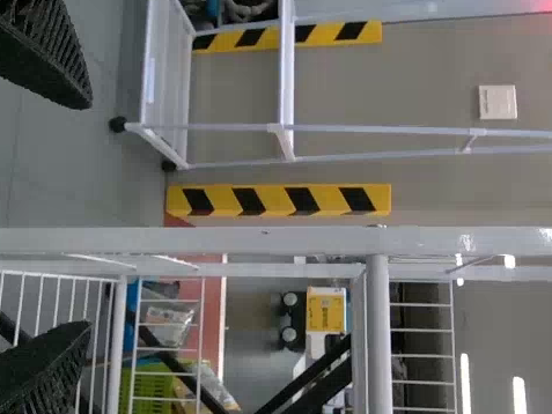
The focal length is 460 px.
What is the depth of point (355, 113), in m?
1.595
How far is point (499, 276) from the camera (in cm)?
46.1
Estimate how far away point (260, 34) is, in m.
1.722
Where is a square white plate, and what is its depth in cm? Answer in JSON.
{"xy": [499, 102], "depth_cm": 151.7}
